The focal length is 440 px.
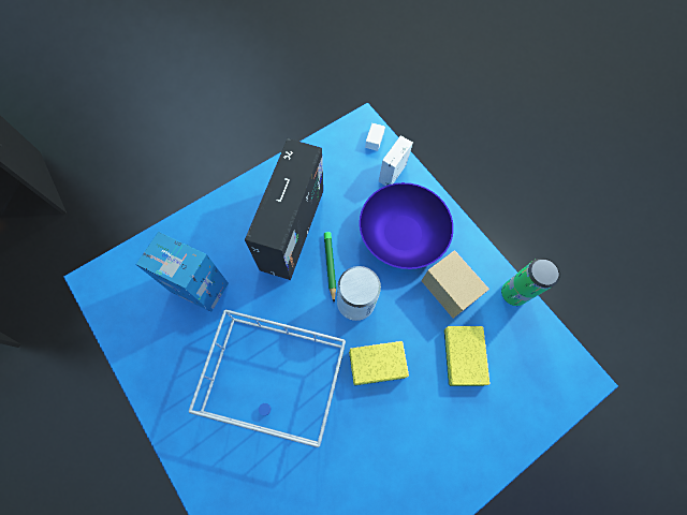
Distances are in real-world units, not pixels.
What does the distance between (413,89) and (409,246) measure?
1440 millimetres

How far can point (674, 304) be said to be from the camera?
174.5 cm

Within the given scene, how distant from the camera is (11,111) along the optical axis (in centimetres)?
198.2

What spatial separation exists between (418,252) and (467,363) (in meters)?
0.232

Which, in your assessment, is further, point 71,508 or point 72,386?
point 72,386

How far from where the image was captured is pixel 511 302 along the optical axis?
0.837 m

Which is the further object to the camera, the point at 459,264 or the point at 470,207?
the point at 470,207

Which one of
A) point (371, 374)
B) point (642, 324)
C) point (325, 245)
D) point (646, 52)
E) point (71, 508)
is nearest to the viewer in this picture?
point (371, 374)

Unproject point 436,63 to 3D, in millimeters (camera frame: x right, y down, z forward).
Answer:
(454, -947, 2141)

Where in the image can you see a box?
(287, 209)

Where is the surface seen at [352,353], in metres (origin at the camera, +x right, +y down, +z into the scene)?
(0.016, 0.171, 0.779)

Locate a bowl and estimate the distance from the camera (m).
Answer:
[406, 225], 0.902 m

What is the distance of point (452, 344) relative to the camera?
2.614 feet

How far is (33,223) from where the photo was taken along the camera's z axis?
5.888 ft

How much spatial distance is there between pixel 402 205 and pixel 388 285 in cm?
17.5

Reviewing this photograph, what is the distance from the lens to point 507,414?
0.783 metres

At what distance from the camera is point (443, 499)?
0.734 meters

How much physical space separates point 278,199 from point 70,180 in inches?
61.40

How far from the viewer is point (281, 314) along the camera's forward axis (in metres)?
0.835
